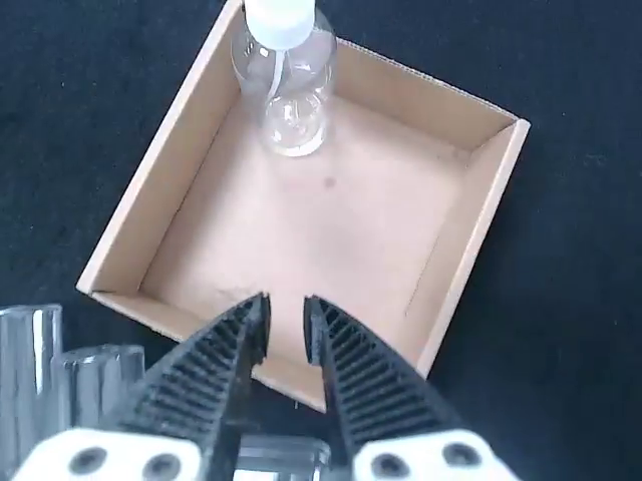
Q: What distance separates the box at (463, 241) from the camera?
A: ~8.3 in
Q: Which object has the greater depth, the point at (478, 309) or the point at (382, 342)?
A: The point at (478, 309)
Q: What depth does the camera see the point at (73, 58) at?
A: ~11.0 in
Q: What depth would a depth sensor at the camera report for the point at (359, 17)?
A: ~10.6 in
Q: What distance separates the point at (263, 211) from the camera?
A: ~10.3 in
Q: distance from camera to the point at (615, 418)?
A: ~9.7 in
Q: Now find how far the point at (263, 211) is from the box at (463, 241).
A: ~4.4 in
